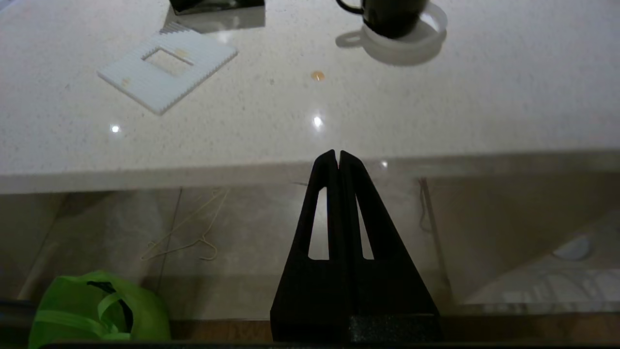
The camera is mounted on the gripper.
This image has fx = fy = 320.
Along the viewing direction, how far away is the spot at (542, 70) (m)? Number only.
0.335

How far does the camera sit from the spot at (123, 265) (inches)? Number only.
45.9

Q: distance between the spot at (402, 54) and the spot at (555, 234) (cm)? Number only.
40.6

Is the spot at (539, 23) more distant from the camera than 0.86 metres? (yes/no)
no

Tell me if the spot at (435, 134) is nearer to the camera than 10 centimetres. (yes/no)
no

